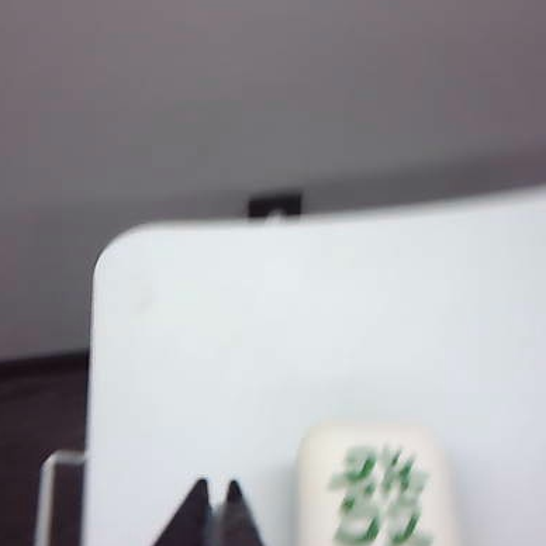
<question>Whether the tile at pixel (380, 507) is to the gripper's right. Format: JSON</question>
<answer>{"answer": true}</answer>
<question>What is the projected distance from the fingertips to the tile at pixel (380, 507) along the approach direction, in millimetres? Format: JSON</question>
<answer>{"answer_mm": 163}</answer>
